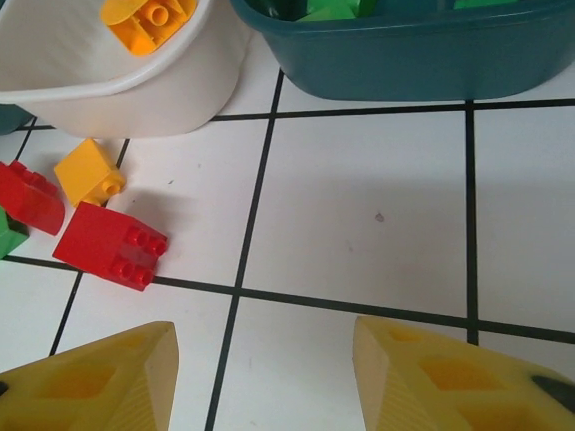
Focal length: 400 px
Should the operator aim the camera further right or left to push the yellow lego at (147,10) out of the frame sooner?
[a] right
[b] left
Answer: [a] right
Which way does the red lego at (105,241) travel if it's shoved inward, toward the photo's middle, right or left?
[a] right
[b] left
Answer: [a] right
